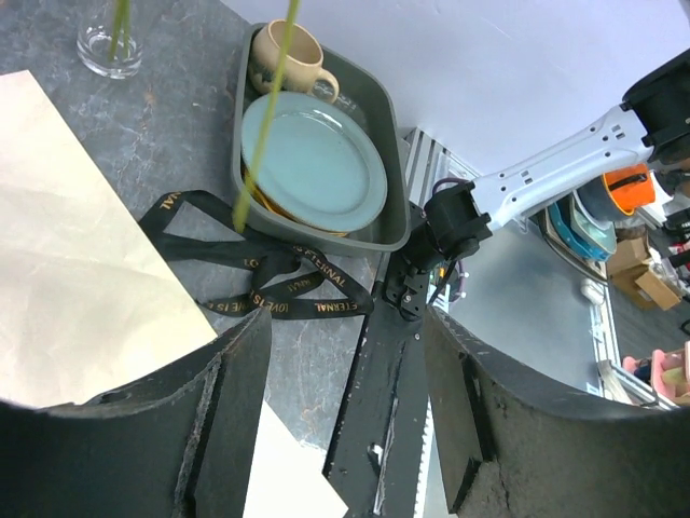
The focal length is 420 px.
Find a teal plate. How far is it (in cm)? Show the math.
Pixel: (321, 172)
Endpoints: (266, 148), (386, 183)
Span in the image = √((386 − 266)² + (183 − 148)²) = 125 px
Actual span ≈ 18.0 cm
Depth = focal length × actual span ÷ span in the image = 420 × 18.0 ÷ 125 = 60.5 cm
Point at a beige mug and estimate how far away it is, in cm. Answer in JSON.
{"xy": [305, 70], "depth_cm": 58.0}
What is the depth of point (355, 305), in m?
0.55
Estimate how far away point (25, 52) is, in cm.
46.1
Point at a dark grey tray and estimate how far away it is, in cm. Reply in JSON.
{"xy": [364, 101], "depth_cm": 72.5}
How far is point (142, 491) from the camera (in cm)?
6.1
